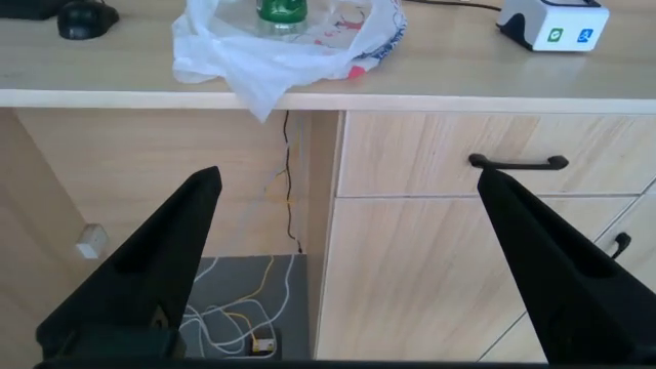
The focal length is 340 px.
Prompt: From the camera, how far is pixel [349, 246]?
A. 52.8 cm
B. 96.9 cm
Response: A

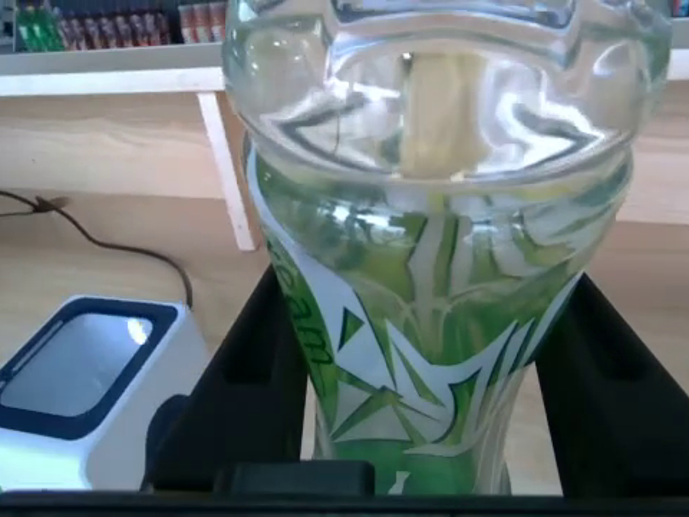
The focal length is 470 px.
Prompt: From the camera, how far is pixel [194, 213]?
A. 56.4 cm
B. 26.9 cm
Response: A

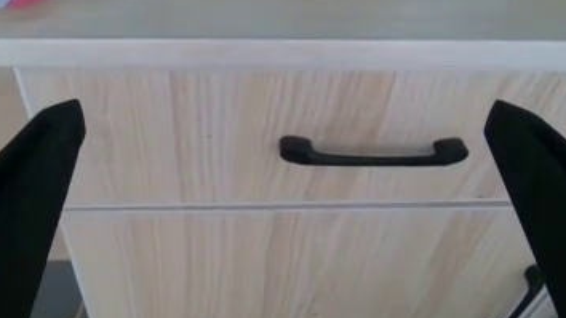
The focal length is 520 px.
Prompt: From the camera, how far is pixel [226, 262]?
A. 21.1 cm
B. 45.7 cm
C. 4.5 cm
D. 9.8 cm
Response: B

